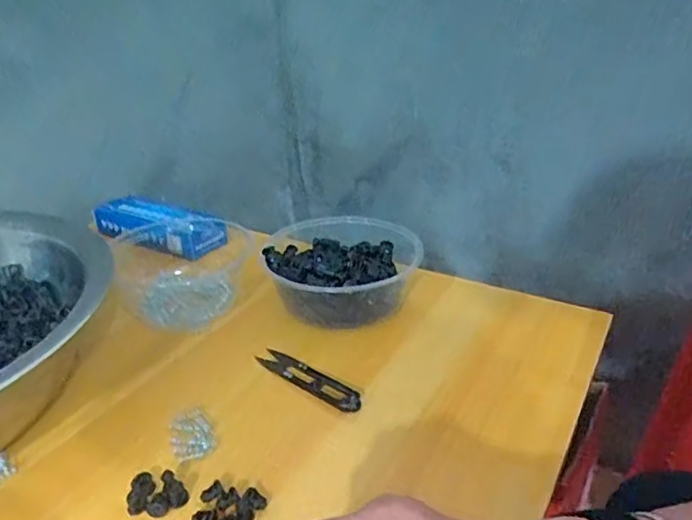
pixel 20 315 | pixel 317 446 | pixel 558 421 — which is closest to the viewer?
pixel 317 446

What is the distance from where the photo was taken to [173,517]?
0.340 metres

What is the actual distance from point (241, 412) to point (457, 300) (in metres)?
0.237

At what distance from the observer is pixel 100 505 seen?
0.351m

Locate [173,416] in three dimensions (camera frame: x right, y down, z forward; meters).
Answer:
(-0.122, 0.111, 0.421)

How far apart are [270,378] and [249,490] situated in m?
0.116

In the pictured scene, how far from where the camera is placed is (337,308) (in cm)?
48.4

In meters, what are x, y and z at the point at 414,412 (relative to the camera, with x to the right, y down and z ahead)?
(0.048, 0.106, 0.416)

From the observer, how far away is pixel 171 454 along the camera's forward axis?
1.267 ft

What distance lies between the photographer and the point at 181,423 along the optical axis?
16.14 inches

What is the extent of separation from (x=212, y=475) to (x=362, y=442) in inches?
3.89

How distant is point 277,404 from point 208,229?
10.31 inches

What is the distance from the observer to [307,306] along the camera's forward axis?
1.610ft

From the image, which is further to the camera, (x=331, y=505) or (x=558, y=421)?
(x=558, y=421)

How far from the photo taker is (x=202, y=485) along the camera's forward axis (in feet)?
1.189

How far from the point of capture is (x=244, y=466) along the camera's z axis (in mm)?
380

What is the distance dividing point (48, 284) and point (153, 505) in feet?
0.799

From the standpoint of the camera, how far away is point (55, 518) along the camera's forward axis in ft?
1.132

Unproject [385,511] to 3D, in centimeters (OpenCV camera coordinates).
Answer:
(1.5, 9.3, 21.8)

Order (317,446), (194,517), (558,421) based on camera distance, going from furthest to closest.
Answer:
(558,421) → (317,446) → (194,517)

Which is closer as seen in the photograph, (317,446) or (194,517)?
(194,517)

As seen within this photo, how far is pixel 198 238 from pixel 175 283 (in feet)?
0.304

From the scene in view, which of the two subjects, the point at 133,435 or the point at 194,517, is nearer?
the point at 194,517
